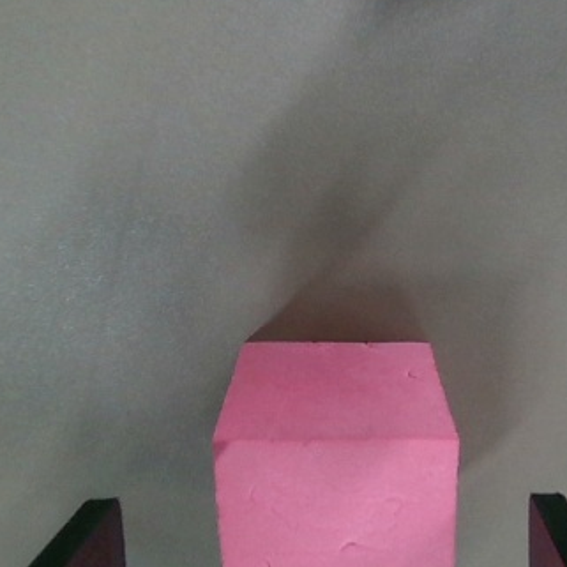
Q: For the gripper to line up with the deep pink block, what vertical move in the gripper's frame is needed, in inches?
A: Up 0.4 inches.
